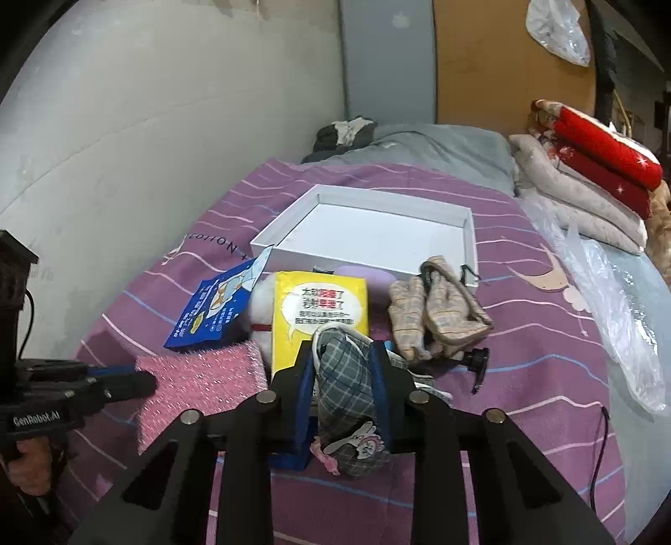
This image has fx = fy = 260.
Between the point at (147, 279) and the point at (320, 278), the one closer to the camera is the point at (320, 278).
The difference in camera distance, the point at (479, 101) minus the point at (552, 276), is 21 inches.
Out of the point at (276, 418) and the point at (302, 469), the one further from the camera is the point at (302, 469).
